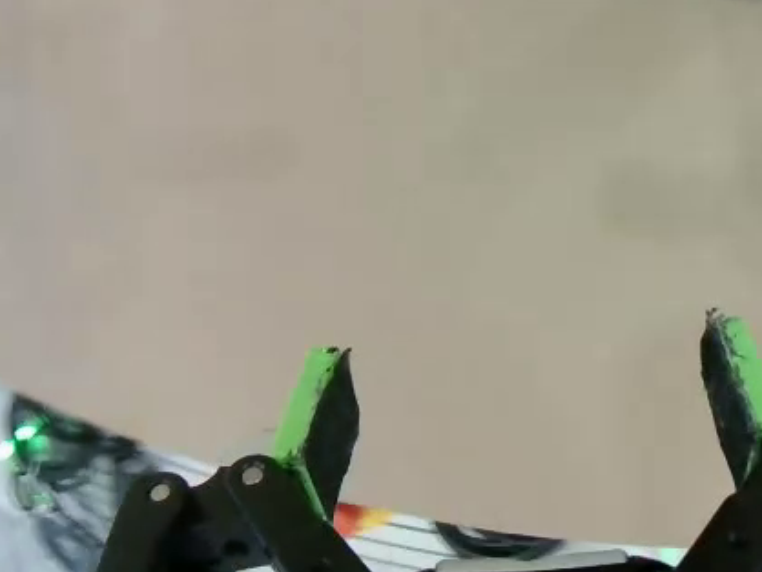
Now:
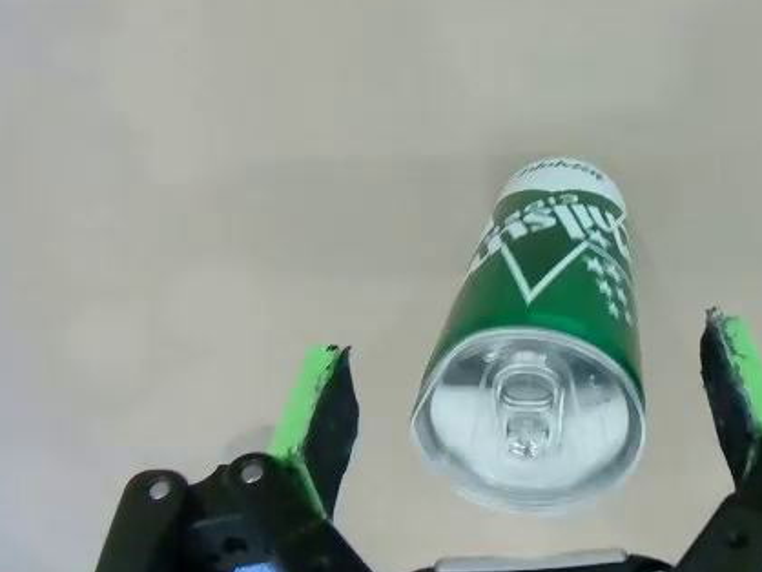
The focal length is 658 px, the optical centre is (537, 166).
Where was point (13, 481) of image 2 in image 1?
[86, 207]
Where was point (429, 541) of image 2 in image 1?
[546, 268]
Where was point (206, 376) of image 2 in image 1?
[397, 62]
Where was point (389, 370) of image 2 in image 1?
[574, 67]
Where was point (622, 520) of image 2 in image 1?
[729, 264]
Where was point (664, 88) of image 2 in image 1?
out of view
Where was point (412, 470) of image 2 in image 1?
[561, 176]
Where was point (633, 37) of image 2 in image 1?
out of view
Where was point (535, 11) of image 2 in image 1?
out of view
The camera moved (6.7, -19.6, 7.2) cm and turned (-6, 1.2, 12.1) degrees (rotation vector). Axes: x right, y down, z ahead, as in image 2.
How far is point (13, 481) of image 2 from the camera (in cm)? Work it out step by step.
Match in image 1: (86, 207)
Lens distortion: too large to triangulate
Depth ≈ 36.8 cm
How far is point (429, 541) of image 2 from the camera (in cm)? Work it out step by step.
Match in image 1: (546, 268)
Lens distortion: too large to triangulate
Depth ≈ 33.0 cm
